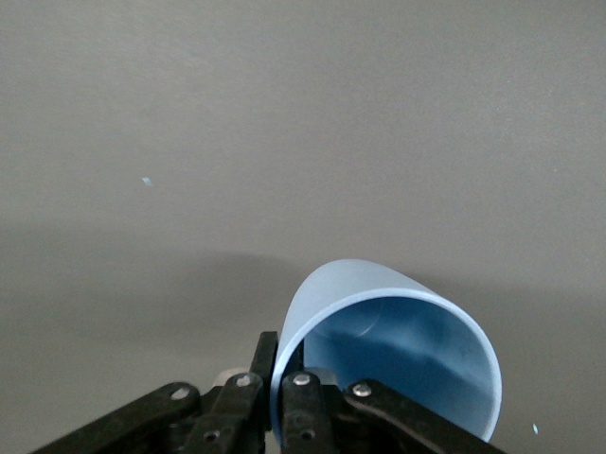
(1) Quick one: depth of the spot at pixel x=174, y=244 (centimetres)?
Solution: Approximately 30.4cm.
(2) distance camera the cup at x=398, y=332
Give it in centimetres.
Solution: Approximately 20.4cm.
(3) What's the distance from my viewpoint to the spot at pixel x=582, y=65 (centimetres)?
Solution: Approximately 28.6cm.
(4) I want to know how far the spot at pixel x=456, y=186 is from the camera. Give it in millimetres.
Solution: Approximately 300mm.
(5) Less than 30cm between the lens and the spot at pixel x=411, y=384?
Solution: Yes.
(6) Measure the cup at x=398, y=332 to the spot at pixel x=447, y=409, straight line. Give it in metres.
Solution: Approximately 0.054m.
